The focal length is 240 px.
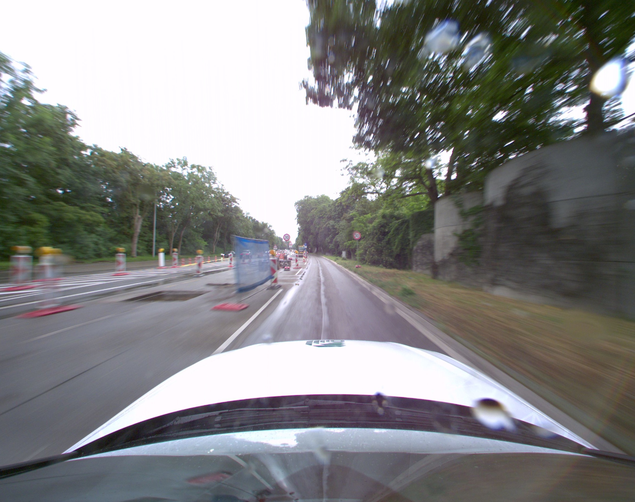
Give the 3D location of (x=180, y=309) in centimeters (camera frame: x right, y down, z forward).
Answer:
(-383, 159, 643)

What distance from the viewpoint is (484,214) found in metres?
8.74

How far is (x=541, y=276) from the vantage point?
21.0ft

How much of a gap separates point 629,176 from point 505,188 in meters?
2.42

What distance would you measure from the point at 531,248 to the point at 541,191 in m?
1.54

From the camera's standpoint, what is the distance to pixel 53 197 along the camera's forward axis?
28009mm

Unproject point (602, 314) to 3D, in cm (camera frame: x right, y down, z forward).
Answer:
(635, 144, 538)

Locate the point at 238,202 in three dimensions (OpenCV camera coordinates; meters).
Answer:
(-20.16, -11.20, 57.45)

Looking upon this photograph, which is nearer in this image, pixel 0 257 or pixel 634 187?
pixel 634 187

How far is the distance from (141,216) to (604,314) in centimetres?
4089

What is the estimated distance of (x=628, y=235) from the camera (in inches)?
208

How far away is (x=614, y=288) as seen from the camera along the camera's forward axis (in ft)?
17.7

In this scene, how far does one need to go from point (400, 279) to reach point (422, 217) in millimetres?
7000

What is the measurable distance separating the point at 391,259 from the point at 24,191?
31362 millimetres

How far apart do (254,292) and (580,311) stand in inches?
338

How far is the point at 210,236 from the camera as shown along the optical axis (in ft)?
197

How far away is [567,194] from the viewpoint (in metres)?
6.00

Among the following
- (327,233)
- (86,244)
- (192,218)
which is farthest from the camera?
(327,233)

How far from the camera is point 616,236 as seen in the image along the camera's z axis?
5408 millimetres

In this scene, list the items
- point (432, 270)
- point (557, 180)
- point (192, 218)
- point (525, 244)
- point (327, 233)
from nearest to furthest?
point (557, 180), point (525, 244), point (432, 270), point (192, 218), point (327, 233)

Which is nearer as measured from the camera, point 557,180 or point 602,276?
point 602,276

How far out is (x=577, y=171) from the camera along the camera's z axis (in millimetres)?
5853

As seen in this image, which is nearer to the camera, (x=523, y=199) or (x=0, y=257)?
(x=523, y=199)
